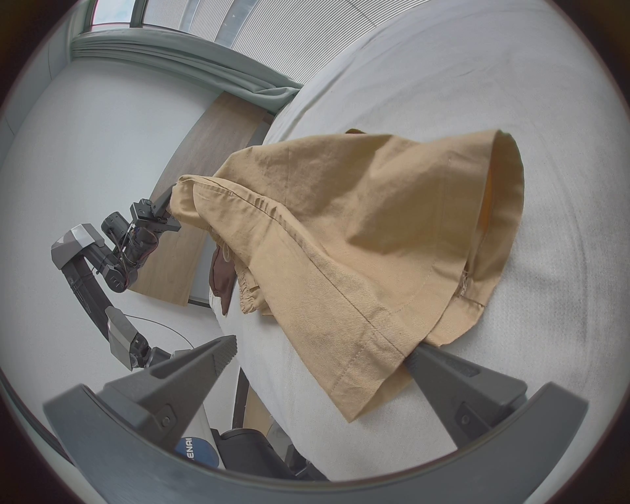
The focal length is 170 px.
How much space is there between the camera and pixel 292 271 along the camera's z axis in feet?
0.465

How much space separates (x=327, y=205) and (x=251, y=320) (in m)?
0.267

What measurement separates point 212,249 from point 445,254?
107.9cm

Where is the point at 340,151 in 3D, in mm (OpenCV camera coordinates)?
(22, -89, 136)

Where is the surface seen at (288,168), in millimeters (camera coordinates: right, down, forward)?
(-30, -95, 179)

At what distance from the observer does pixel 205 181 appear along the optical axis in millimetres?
226

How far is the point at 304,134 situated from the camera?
40.9cm

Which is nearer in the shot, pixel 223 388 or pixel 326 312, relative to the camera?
pixel 326 312

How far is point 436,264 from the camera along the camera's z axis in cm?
8.9

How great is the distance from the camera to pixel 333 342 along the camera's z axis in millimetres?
97

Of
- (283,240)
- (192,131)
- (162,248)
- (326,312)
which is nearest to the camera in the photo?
(326,312)

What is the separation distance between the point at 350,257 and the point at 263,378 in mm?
237

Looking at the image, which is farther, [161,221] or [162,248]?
[162,248]

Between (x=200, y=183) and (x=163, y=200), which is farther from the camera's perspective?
(x=163, y=200)

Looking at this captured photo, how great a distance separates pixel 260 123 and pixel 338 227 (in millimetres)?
1377

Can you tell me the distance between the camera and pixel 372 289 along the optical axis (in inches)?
3.75

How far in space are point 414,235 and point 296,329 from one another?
0.345 ft

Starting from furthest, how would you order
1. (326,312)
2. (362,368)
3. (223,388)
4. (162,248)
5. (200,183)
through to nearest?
(223,388)
(162,248)
(200,183)
(326,312)
(362,368)

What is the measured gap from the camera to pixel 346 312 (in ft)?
0.317

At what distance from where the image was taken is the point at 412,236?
99mm

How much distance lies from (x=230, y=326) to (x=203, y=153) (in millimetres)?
1024

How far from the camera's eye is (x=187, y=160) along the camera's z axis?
78.5cm

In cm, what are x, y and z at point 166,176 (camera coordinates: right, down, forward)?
(-84.2, -42.8, 72.2)
